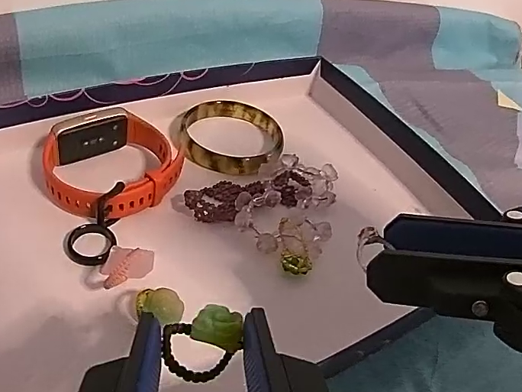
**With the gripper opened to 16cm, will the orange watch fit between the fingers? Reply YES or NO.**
YES

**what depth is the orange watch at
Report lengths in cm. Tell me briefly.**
The camera is separated from the orange watch by 23.9cm.

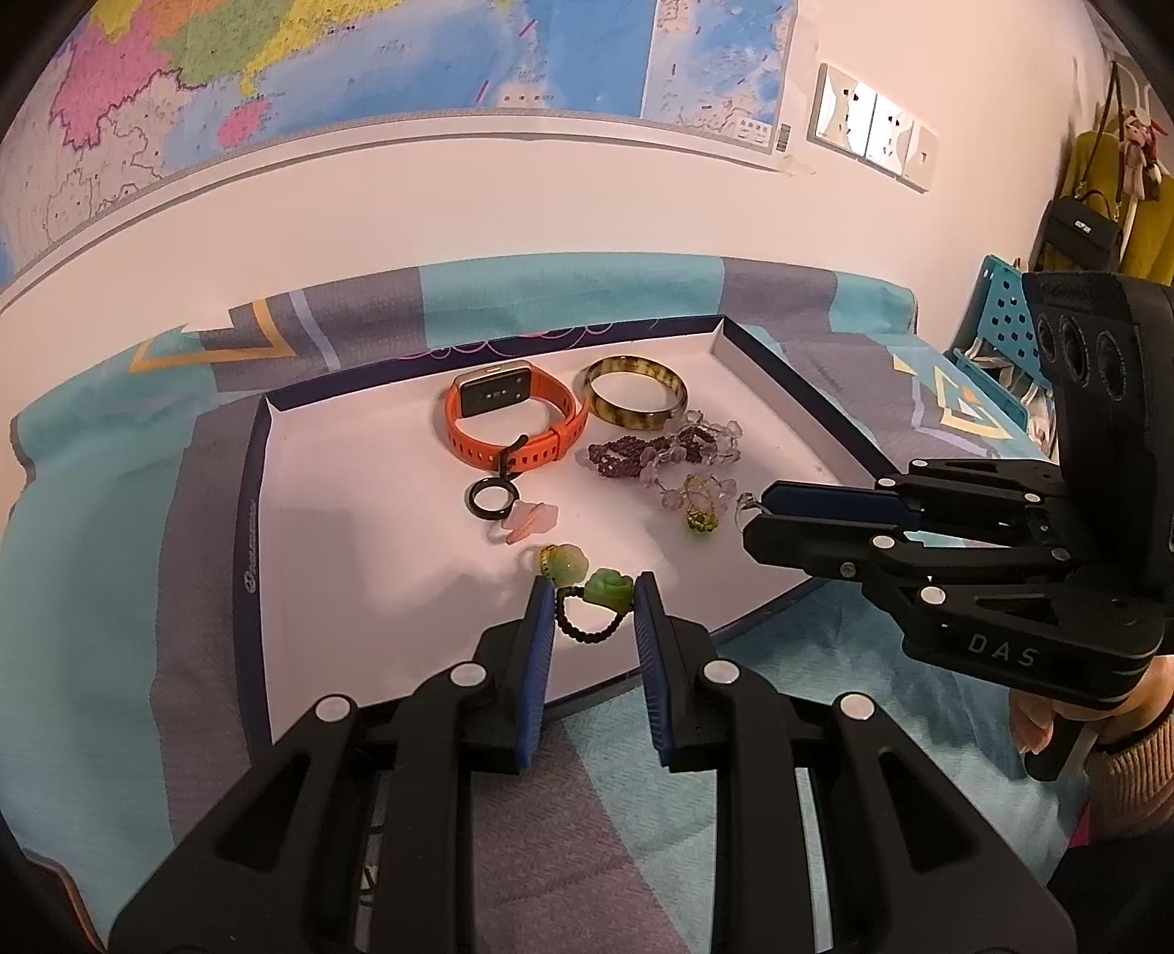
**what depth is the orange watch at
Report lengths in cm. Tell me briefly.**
The camera is separated from the orange watch by 23.0cm.

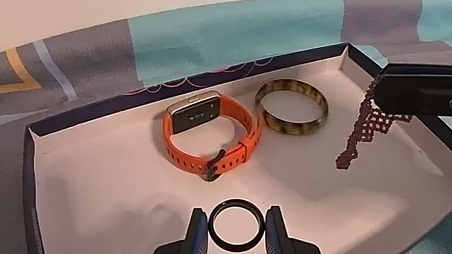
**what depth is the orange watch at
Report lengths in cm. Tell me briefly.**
The camera is separated from the orange watch by 23.7cm.

